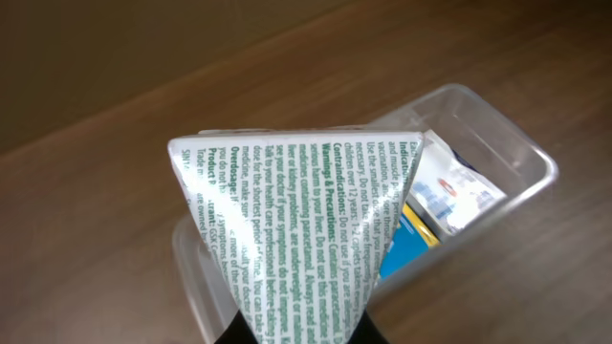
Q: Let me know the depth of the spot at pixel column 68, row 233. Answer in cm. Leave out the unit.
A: 38.6
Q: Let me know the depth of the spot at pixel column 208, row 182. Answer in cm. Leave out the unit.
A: 6.3
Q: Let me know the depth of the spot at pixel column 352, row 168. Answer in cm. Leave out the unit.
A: 6.5
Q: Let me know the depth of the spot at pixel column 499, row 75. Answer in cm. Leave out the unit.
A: 44.1
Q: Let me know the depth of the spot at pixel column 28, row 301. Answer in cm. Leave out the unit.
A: 34.8
